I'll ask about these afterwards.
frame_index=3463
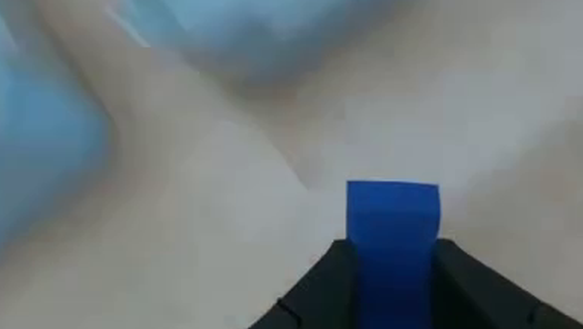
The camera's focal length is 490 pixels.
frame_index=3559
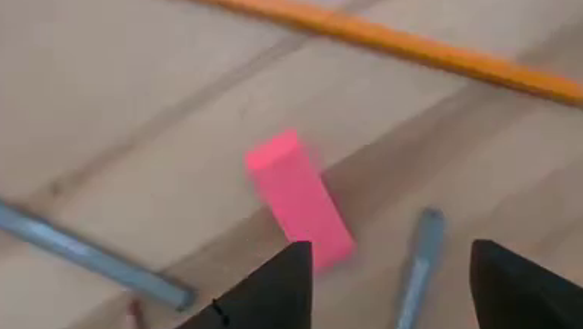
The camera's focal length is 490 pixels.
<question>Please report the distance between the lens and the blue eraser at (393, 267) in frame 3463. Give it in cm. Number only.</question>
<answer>9.6</answer>
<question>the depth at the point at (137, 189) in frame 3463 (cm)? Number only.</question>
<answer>24.8</answer>
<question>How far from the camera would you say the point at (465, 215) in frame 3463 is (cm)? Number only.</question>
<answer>21.5</answer>
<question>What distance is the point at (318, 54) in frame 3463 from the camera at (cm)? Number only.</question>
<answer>23.9</answer>
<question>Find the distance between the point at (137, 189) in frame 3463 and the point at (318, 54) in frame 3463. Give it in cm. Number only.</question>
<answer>10.9</answer>
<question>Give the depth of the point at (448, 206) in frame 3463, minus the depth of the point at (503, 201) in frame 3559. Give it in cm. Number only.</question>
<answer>3.1</answer>
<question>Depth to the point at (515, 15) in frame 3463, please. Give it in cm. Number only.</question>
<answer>22.3</answer>
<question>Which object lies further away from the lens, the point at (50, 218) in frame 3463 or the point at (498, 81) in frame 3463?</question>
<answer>point at (50, 218) in frame 3463</answer>
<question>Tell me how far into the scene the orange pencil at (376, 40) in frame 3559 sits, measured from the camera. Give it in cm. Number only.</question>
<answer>17.3</answer>
